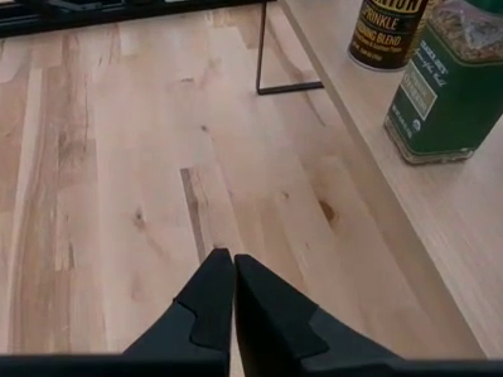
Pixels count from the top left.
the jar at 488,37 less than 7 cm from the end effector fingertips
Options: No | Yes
No
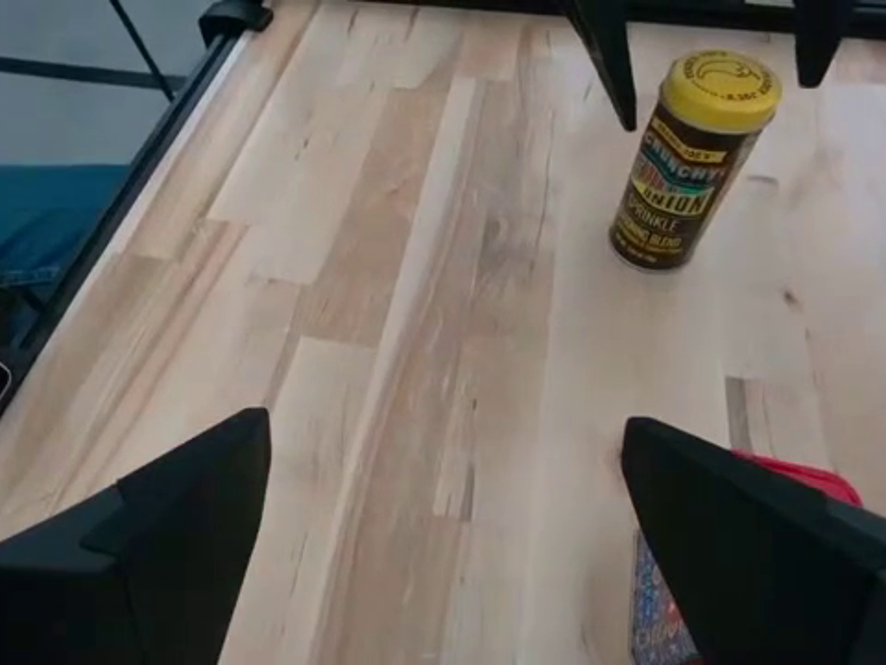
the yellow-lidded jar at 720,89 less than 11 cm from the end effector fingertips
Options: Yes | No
No
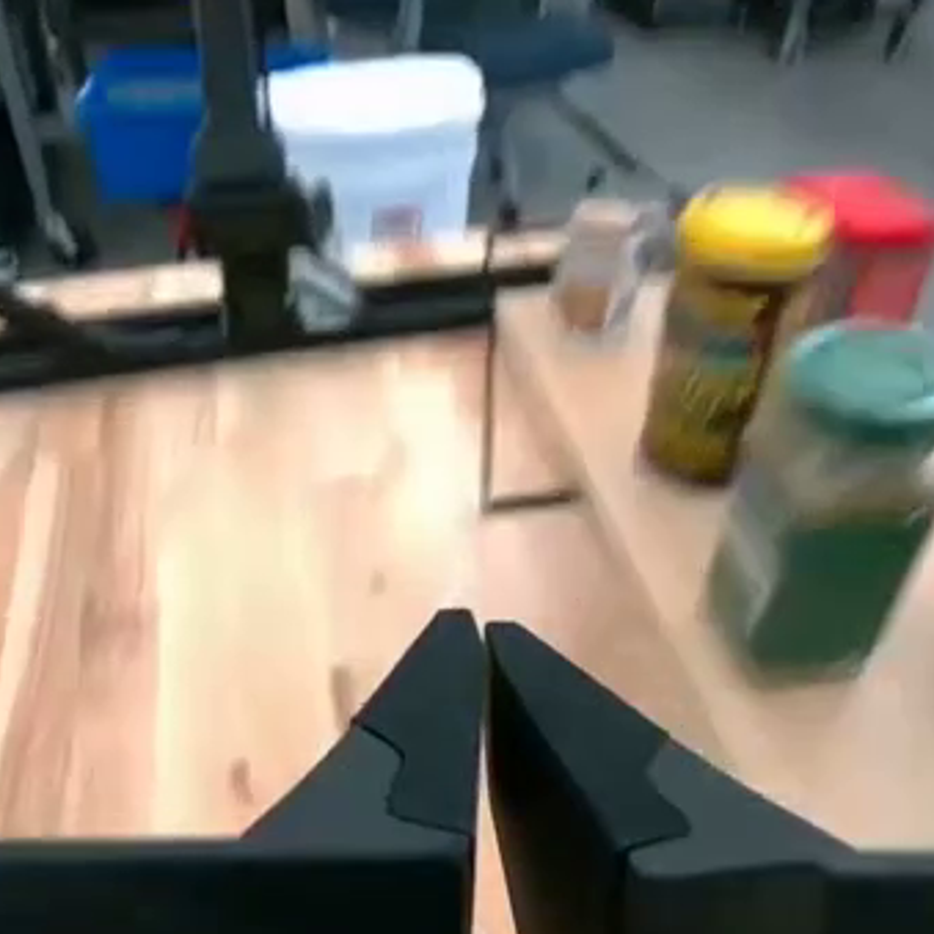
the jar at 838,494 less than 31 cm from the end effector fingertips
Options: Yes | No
Yes
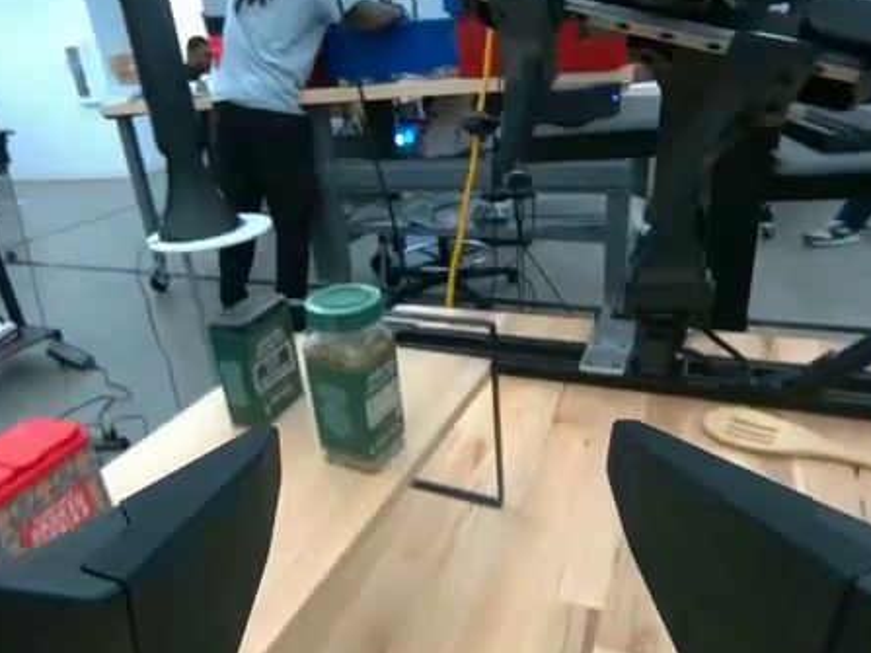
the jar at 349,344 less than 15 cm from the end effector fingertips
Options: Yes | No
No
